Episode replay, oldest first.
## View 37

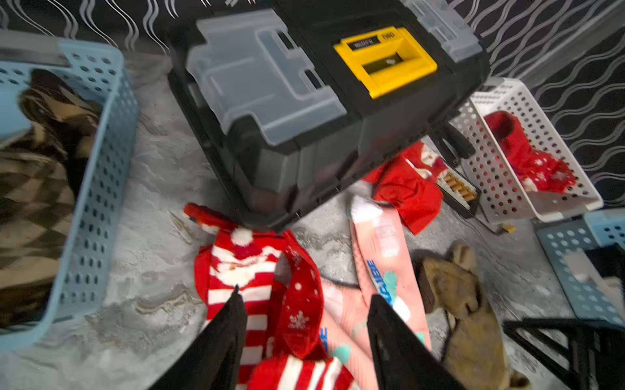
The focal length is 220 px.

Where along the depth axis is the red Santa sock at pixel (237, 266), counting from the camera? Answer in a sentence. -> The red Santa sock at pixel (237, 266) sits about 0.243 m away.
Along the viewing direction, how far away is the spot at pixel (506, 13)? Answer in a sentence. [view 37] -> The camera is 0.457 m from the spot at pixel (506, 13).
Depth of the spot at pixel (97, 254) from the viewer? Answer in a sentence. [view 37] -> Its depth is about 0.230 m.
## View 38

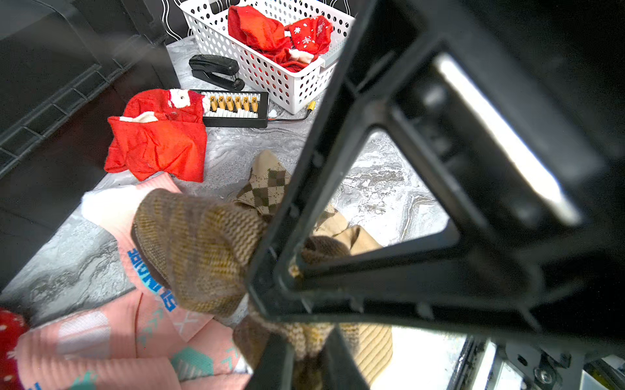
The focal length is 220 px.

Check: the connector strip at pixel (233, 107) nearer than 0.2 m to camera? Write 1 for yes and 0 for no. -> 0
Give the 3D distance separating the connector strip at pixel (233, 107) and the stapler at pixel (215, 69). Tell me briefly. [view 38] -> Just about 0.085 m.
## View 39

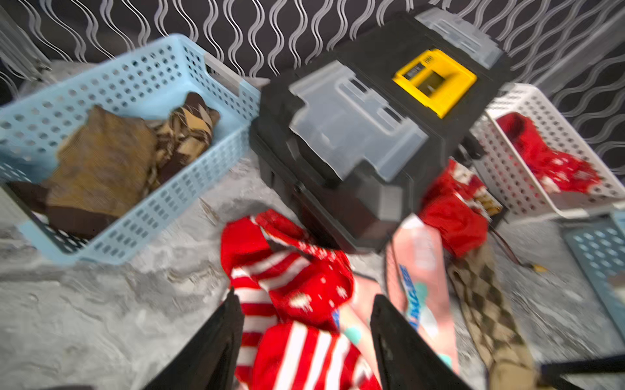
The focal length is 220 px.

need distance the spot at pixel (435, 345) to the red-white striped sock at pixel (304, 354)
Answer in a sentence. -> It's about 0.193 m.
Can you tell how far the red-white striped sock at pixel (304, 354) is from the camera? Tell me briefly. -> 0.217 m.
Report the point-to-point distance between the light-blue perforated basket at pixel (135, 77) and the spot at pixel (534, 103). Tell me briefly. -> About 0.850 m apart.
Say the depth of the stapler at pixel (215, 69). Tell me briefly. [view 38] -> About 0.401 m from the camera.
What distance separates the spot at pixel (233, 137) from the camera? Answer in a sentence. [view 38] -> It's roughly 0.365 m from the lens.
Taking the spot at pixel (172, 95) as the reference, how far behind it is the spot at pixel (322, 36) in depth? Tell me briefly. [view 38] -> By about 0.062 m.
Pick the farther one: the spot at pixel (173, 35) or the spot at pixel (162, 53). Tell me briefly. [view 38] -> Looks like the spot at pixel (173, 35).
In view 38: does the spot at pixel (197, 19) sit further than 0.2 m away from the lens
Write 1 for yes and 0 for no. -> 1
